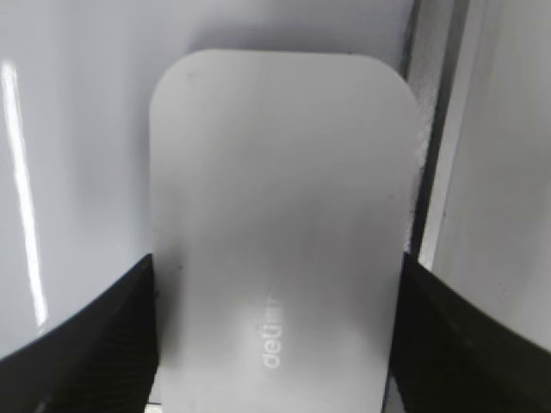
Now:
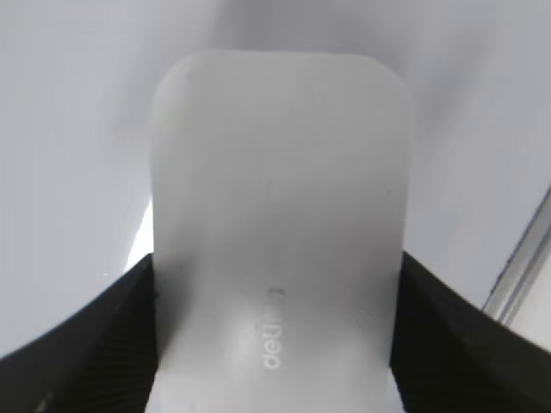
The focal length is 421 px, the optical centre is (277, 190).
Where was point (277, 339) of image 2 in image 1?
moved
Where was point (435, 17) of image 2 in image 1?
out of view
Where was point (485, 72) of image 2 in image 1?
out of view
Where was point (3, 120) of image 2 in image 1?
out of view
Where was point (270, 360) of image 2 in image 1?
moved
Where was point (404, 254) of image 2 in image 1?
on the gripper
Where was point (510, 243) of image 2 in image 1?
out of view
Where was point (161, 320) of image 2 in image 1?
on the gripper
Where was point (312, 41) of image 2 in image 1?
out of view
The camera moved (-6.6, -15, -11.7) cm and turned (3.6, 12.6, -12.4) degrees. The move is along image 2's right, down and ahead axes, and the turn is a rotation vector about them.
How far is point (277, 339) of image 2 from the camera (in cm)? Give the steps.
Same point in image 1: it moved, so can't triangulate
Estimated depth ≈ 11.4 cm
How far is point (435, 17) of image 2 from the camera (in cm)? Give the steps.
Same point in image 1: out of view, so can't triangulate
Estimated depth ≈ 19.0 cm
